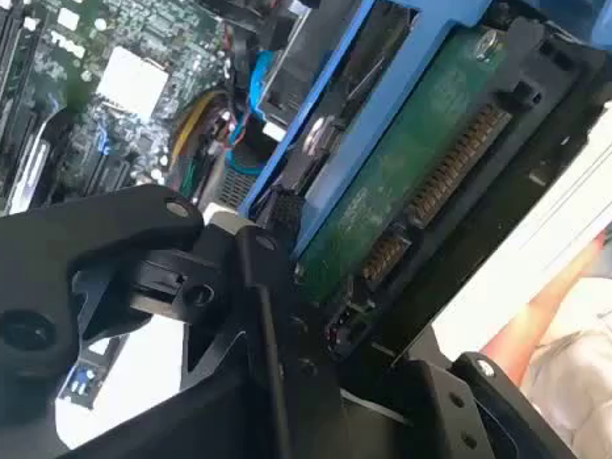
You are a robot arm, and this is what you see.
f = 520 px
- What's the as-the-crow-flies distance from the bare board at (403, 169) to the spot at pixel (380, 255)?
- around 1.8 cm
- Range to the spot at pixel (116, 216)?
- around 9.5 cm
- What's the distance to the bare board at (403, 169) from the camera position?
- around 10.3 cm
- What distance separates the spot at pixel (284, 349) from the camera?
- around 8.2 cm
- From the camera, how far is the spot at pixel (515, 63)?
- around 8.6 cm
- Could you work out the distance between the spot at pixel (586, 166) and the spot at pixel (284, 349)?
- around 49.0 cm
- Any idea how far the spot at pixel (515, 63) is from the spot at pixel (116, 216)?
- around 7.4 cm
